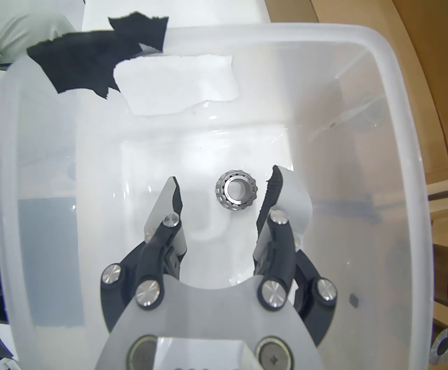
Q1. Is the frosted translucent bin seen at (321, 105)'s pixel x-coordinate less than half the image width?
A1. No

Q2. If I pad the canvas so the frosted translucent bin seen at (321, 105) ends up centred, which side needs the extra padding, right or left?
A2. Right

